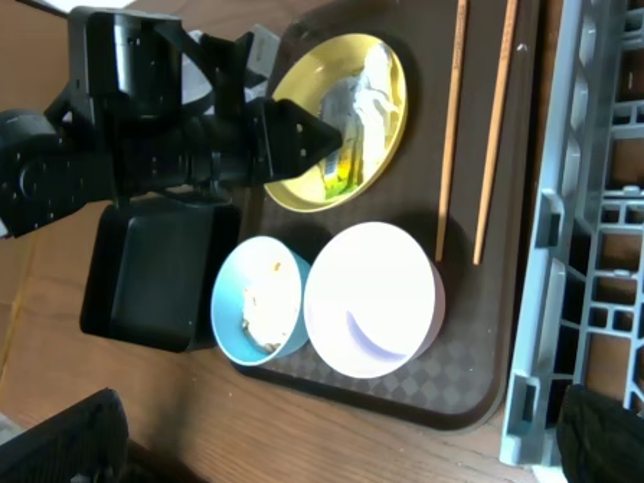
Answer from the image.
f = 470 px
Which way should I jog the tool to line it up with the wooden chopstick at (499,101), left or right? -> right
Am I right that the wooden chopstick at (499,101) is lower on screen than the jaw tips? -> no
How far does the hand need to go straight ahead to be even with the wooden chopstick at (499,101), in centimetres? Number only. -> 31.4
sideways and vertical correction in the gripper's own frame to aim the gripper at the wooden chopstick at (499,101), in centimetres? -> right 12.9, then up 3.0
